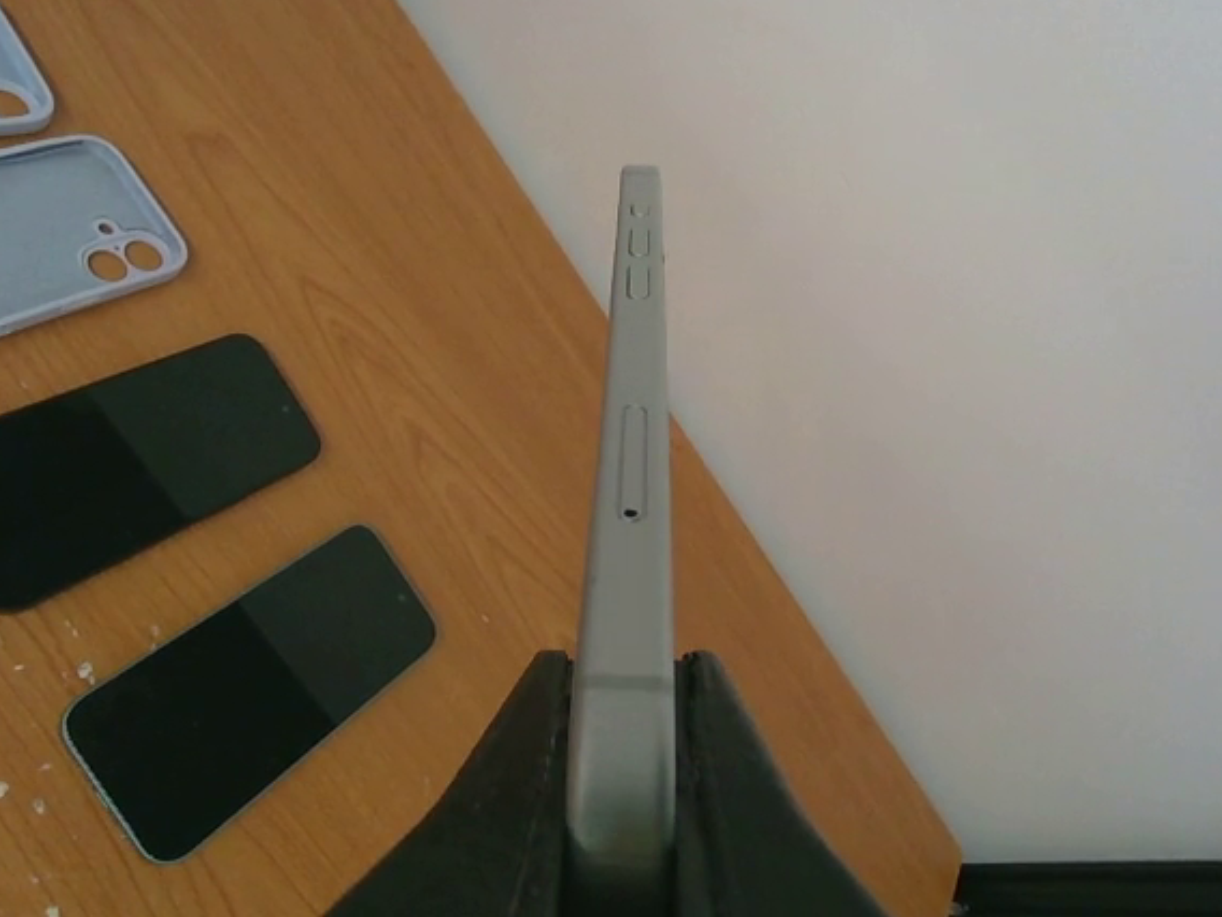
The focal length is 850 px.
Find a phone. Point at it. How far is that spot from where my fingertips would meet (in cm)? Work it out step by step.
Where the fingertips would meet: pixel (629, 685), depth ≈ 9.6 cm
Phone: pixel (203, 724), depth ≈ 32.6 cm
Ahead = object depth − fingertip depth = 32.6 − 9.6 = 23.0 cm
Right of the fingertips ≈ -16.3 cm
Down from the fingertips ≈ 9.4 cm
Straight-line distance = √(ahead² + right² + down²) = √(23.0² + (-16.3)² + 9.4²) = 29.7 cm
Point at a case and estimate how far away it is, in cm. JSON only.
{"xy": [46, 229], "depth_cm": 36.1}
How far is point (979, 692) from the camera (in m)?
0.587
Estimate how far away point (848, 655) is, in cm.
63.2
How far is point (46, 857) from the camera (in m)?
0.284
